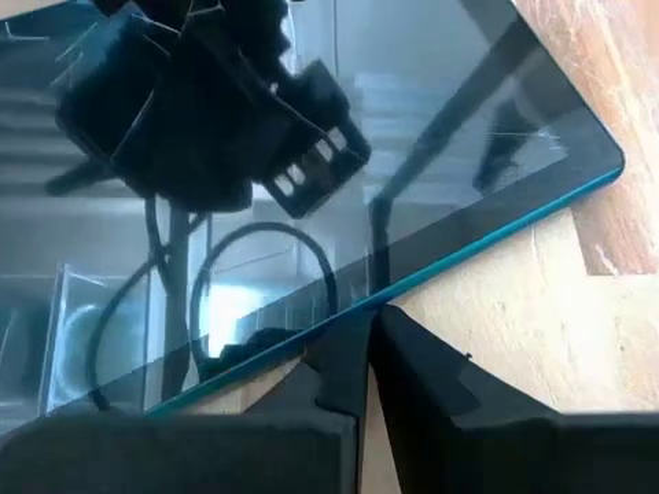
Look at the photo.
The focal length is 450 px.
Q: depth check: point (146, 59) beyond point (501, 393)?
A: yes
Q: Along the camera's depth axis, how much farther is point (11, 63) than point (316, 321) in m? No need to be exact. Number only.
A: 0.02
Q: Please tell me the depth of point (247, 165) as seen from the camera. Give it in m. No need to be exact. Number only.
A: 0.12
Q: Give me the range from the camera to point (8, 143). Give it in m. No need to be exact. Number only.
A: 0.12
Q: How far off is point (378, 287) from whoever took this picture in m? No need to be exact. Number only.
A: 0.11
